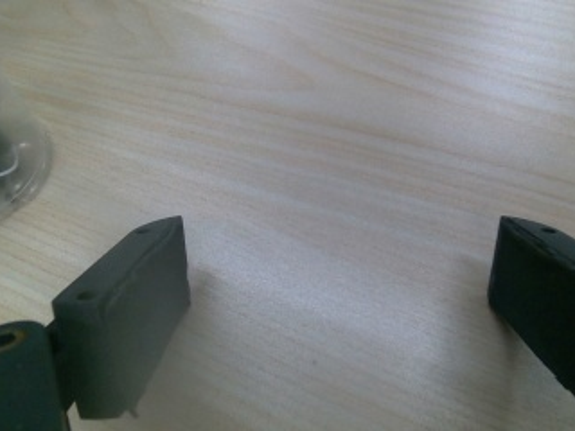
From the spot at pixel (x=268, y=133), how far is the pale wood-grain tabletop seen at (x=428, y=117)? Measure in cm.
5.8 centimetres
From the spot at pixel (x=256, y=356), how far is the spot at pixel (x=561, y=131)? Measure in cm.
12.8 centimetres
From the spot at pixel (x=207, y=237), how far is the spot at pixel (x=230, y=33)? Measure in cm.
9.4 centimetres
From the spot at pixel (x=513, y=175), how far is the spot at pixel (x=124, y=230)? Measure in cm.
12.5 centimetres
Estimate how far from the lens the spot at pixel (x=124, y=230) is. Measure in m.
0.121 metres
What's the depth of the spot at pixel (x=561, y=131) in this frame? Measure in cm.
13.3 centimetres
